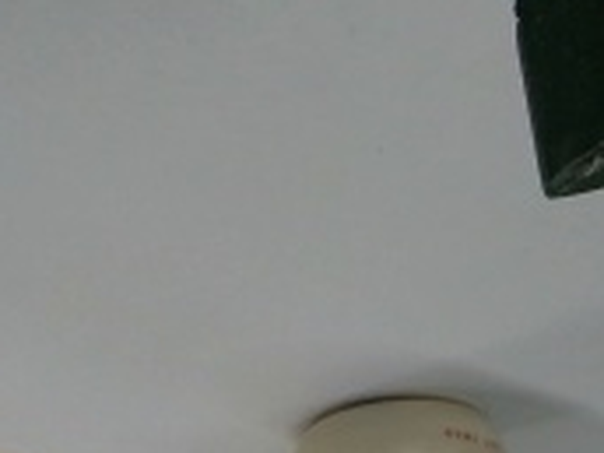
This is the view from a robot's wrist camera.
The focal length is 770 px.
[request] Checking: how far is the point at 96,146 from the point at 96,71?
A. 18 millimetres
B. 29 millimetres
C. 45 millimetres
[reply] B. 29 millimetres
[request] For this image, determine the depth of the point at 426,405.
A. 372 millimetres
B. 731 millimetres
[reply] A. 372 millimetres
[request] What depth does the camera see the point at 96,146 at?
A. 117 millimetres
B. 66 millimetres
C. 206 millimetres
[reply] C. 206 millimetres
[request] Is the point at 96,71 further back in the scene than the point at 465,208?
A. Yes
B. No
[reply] B. No
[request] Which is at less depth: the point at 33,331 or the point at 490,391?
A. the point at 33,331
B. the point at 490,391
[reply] A. the point at 33,331
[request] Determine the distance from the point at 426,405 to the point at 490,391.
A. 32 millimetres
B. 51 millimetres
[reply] A. 32 millimetres
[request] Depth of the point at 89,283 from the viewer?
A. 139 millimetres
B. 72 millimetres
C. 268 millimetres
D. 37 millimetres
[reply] C. 268 millimetres
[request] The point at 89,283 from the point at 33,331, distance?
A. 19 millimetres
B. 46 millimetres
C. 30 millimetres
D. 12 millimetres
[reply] B. 46 millimetres
